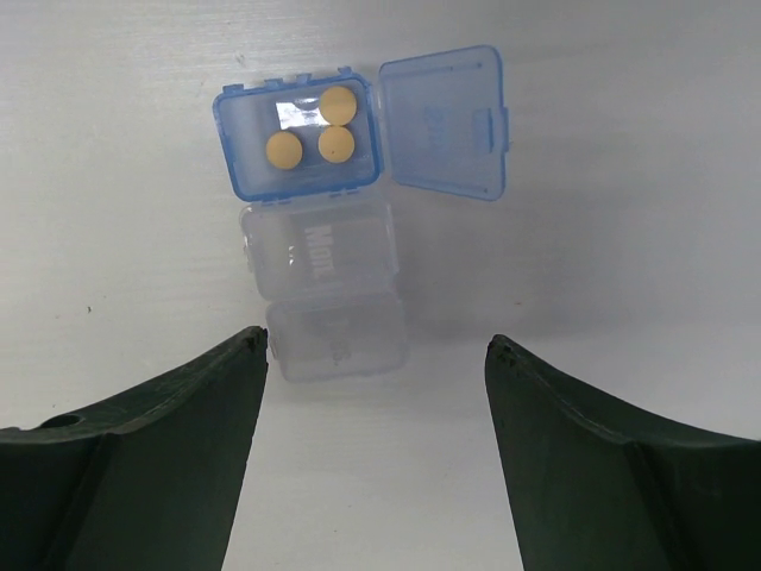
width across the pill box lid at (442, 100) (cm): 3.5
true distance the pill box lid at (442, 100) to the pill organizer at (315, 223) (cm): 5.2
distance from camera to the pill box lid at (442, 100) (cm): 13.1
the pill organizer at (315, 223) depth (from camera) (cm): 14.6
